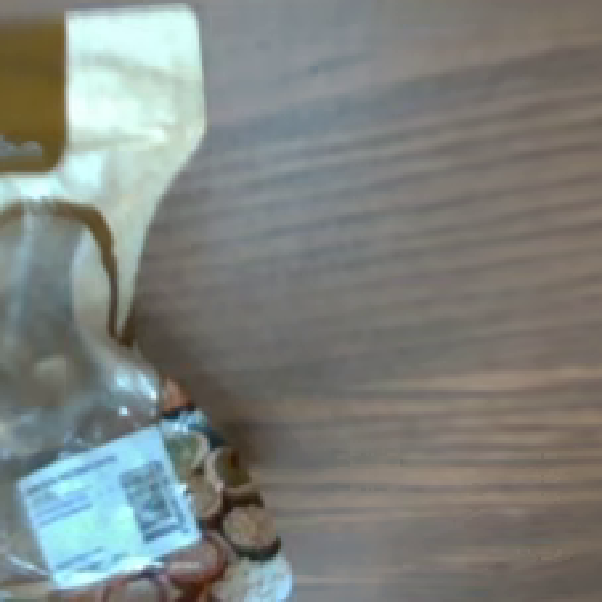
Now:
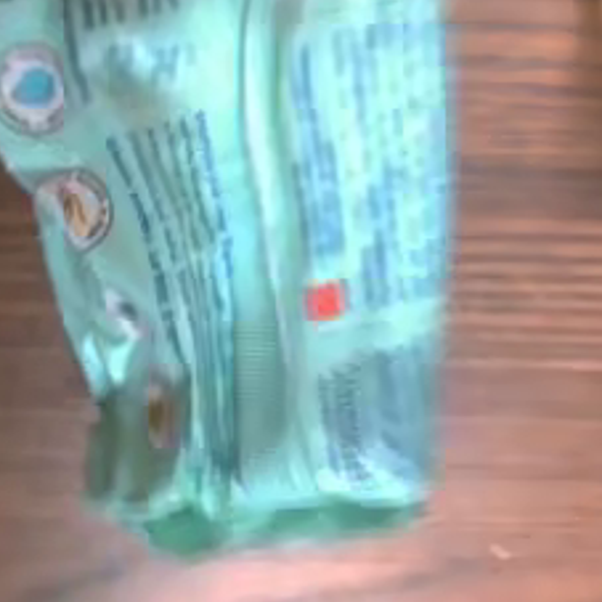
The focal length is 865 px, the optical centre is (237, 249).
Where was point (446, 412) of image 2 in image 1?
out of view
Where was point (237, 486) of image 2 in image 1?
out of view
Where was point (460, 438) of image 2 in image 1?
out of view
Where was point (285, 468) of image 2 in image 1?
out of view
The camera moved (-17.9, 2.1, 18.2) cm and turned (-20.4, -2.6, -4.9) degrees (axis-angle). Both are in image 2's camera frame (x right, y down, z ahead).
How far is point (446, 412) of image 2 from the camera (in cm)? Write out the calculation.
In image 1: out of view, so can't triangulate
Depth by eye ≈ 17.2 cm
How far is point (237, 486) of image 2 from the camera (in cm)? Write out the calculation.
In image 1: out of view, so can't triangulate
Depth by eye ≈ 14.0 cm
